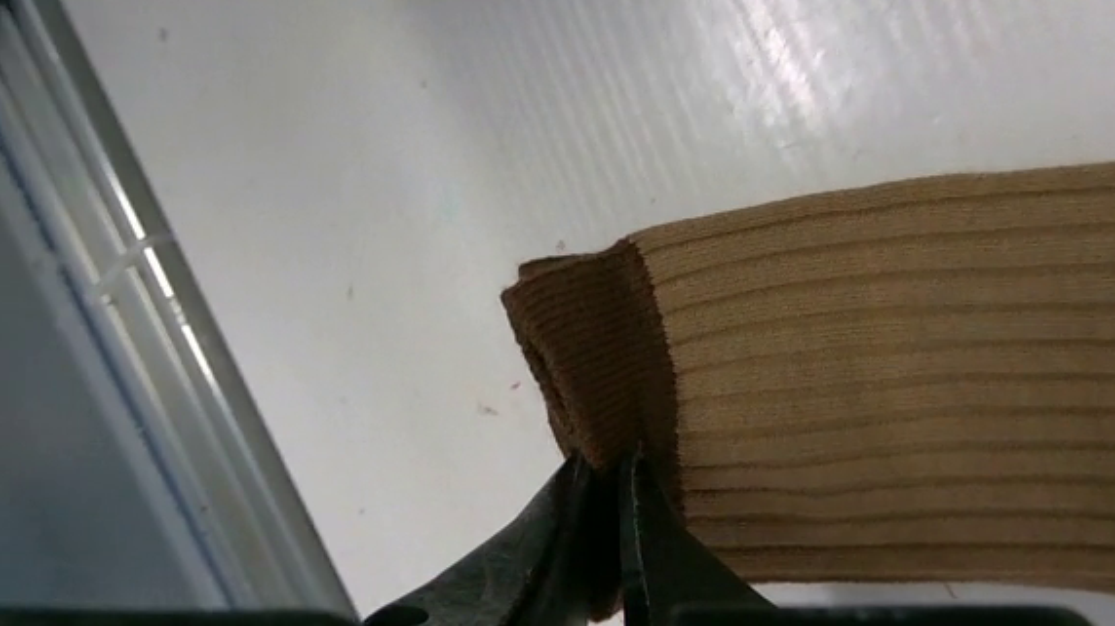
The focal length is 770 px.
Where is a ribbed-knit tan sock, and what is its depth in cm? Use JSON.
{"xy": [954, 379], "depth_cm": 13.9}
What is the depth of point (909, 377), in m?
0.14
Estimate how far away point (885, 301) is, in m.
0.14
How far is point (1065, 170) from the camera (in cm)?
12.7
